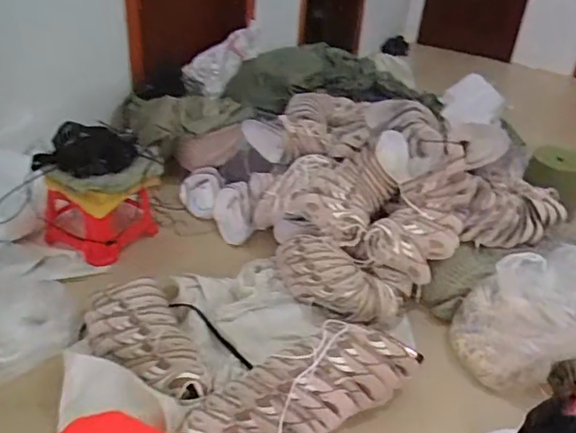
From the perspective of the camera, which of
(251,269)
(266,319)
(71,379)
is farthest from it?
(251,269)

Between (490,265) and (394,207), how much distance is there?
360mm

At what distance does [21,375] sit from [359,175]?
1.16m

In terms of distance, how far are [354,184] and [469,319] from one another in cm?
55.1

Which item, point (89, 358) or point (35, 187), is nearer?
point (89, 358)

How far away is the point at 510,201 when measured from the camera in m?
1.71

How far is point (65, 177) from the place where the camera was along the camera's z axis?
1.67 meters

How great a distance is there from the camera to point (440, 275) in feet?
5.40

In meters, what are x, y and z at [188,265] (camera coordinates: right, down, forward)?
(-0.371, 0.183, 1.932)

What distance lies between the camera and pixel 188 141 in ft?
7.29

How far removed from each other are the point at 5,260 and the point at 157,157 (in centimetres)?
60.7

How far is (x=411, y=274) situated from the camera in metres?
1.64

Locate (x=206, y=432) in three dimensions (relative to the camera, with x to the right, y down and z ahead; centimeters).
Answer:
(-17.6, 46.6, 111.9)

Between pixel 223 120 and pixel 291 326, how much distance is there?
1.12 metres

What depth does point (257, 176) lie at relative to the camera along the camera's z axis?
2006 mm

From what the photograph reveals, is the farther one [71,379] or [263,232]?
[263,232]

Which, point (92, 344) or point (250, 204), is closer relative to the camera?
point (92, 344)

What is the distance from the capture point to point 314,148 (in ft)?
6.79

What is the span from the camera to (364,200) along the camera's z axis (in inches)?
68.27

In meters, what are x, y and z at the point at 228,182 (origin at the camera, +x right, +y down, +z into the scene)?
(-0.242, -0.137, 2.102)

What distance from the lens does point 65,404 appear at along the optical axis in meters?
1.23

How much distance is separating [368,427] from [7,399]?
0.90 meters

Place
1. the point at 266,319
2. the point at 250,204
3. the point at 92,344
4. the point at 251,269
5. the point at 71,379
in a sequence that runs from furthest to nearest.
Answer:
the point at 250,204, the point at 251,269, the point at 266,319, the point at 92,344, the point at 71,379
